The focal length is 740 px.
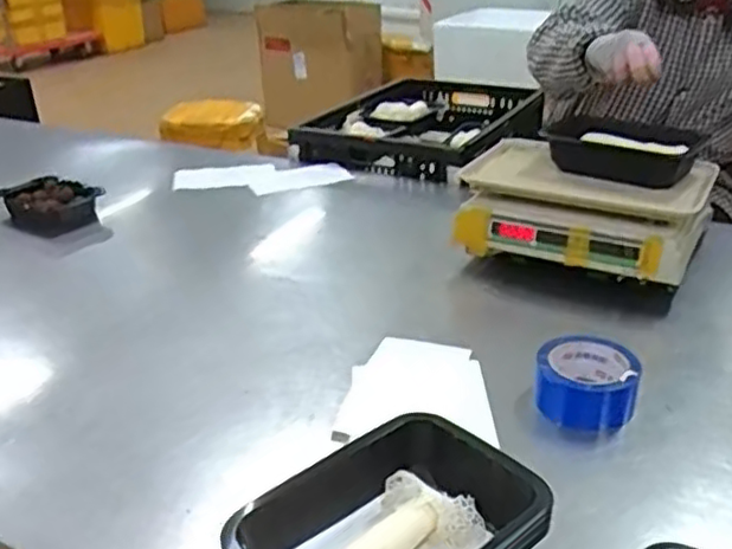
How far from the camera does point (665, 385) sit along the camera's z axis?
0.86 metres

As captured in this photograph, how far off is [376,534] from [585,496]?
0.754 ft

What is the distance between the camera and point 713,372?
879 millimetres

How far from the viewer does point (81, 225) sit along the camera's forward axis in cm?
126.8

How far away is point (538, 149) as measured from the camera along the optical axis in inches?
47.80

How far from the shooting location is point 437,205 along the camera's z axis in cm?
137.6

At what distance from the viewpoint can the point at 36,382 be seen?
1.17 m

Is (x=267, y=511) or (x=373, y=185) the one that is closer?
(x=267, y=511)

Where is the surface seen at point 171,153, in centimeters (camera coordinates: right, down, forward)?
(-45.8, -28.6, 174.2)

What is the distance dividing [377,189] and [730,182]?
2.463 feet

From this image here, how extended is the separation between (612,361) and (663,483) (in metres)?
0.15

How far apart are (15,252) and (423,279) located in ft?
2.19

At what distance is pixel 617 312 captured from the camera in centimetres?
101.0

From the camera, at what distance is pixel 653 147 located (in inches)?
43.10

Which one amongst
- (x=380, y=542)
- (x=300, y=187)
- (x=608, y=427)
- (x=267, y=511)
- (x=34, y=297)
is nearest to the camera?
(x=380, y=542)

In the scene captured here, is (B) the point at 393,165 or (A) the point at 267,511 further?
(B) the point at 393,165

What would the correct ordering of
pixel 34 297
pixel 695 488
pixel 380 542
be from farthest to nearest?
pixel 34 297
pixel 695 488
pixel 380 542

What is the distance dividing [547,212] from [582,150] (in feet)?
0.47

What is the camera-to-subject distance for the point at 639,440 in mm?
753

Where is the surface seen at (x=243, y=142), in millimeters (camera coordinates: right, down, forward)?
(-408, -440, 2465)

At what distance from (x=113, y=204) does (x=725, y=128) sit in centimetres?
136.2

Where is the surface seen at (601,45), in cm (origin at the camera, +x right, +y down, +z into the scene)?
(35.3, -34.4, 111.1)
